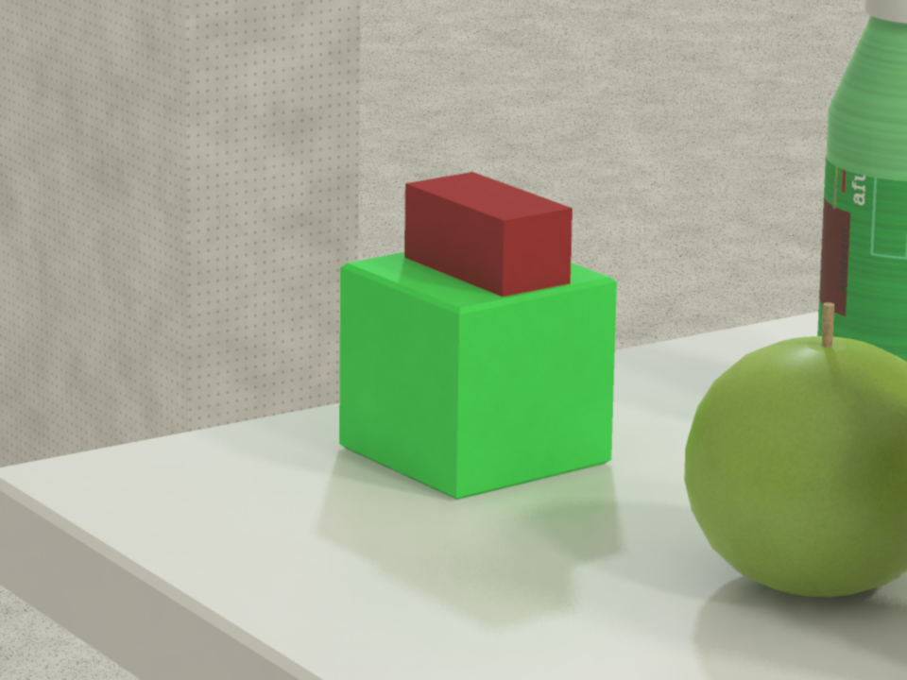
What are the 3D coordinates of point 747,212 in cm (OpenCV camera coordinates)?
(35.8, -15.4, 456.5)

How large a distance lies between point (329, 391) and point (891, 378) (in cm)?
247.4

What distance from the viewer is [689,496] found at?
882 millimetres

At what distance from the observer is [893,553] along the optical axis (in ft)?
2.825

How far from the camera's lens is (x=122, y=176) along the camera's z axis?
10.779 ft

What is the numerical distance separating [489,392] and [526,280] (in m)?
0.029

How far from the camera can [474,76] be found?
5229mm

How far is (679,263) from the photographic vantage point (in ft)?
14.266

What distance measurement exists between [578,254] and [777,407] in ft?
11.566

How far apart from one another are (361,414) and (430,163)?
12.484 ft

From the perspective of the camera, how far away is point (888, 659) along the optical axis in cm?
84.7

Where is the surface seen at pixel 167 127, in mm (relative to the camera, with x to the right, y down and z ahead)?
(-244, -182, 3202)

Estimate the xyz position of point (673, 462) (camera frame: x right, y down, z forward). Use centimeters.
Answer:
(5.7, 3.2, 97.3)

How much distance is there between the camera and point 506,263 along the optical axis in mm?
935

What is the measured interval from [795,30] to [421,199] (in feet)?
15.171

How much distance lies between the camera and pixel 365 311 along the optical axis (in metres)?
0.959

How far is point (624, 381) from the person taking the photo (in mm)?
1038

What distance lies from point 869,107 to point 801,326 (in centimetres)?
14.8
